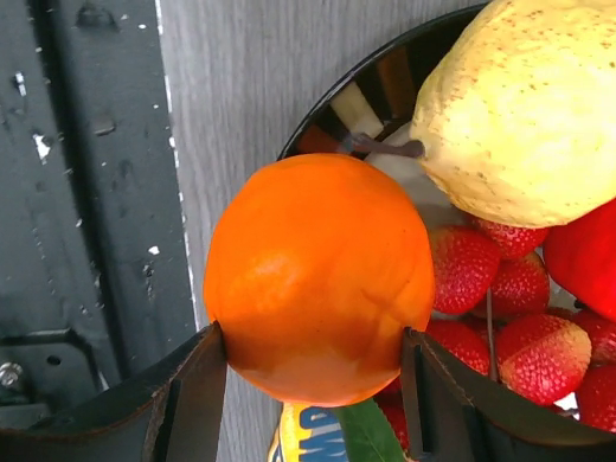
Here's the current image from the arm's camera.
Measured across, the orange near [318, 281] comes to 0.064 m.
